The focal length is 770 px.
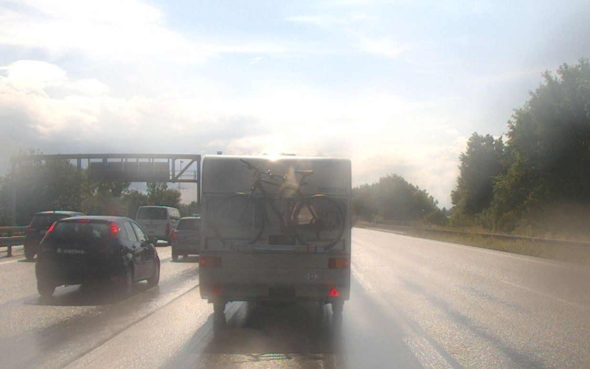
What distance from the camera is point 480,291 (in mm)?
16036

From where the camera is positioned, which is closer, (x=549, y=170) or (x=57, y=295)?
(x=57, y=295)

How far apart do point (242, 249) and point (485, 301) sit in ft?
18.9

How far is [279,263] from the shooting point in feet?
34.8

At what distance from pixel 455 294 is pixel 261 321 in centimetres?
595

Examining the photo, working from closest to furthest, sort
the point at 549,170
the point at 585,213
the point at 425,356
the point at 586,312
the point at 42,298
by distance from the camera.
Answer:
1. the point at 425,356
2. the point at 586,312
3. the point at 42,298
4. the point at 585,213
5. the point at 549,170

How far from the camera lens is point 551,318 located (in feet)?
39.1

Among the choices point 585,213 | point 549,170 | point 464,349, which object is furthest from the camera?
point 549,170

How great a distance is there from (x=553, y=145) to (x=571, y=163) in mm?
1648

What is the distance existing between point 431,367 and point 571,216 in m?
34.3

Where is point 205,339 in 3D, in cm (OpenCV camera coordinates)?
(-116, 192, 1001)

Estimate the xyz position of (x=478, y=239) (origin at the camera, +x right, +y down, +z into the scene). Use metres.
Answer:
(11.39, 3.26, 47.17)

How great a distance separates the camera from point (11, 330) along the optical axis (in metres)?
10.3

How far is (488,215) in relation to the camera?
59.2 meters

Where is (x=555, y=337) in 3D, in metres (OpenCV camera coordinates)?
(3.47, 1.93, 10.01)

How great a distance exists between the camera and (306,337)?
1015 centimetres

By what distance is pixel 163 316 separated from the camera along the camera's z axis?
1181cm

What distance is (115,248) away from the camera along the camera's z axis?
46.3 ft

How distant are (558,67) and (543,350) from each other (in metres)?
37.7

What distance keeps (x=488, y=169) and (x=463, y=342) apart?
58349mm

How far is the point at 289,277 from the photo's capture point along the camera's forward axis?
10650mm

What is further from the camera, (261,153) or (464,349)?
(261,153)

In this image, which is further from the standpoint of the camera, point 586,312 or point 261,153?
point 586,312
